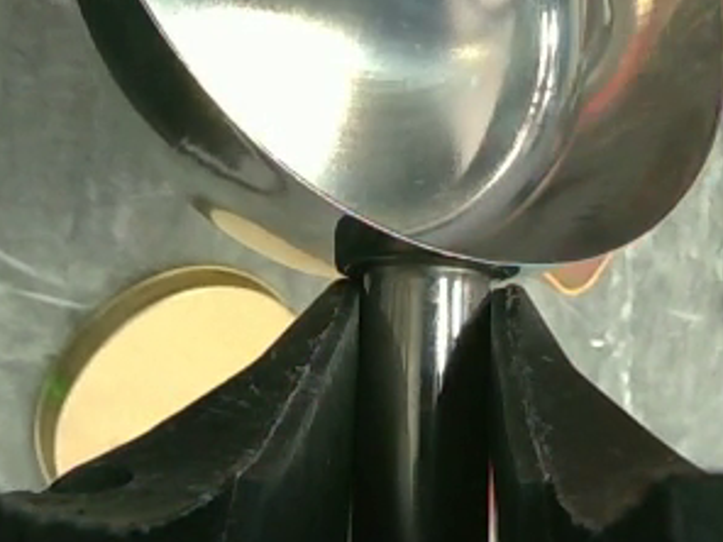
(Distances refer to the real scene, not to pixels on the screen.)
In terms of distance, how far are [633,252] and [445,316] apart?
0.965ft

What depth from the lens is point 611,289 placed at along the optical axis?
1.332ft

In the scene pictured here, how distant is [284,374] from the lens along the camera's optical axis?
0.11m

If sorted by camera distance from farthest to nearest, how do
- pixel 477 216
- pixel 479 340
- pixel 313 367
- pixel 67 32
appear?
1. pixel 67 32
2. pixel 477 216
3. pixel 479 340
4. pixel 313 367

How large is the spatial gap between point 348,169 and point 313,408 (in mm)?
61

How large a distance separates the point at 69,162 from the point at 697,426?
35.2 cm

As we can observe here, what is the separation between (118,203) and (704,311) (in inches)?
11.71

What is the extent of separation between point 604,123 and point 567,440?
0.10m

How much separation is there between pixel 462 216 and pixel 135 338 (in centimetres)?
14.9

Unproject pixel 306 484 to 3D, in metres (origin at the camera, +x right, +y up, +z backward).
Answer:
(-0.005, -0.021, -0.098)

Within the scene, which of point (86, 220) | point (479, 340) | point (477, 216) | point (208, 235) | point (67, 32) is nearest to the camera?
point (479, 340)

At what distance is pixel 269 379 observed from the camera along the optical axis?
10.5 centimetres

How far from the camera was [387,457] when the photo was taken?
127 millimetres

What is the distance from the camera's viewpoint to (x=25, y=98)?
0.25 metres

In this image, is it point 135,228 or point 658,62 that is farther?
point 135,228

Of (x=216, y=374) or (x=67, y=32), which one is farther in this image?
(x=216, y=374)

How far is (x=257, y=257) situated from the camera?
0.30 metres

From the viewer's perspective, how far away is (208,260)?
0.958 feet

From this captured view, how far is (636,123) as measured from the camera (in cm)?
16.4

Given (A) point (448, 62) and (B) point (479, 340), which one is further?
(A) point (448, 62)

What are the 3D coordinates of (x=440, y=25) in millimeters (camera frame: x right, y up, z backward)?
(14, 43, -167)

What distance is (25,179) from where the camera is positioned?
0.25 metres

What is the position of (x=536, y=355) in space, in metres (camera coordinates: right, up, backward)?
(0.020, -0.010, -0.110)
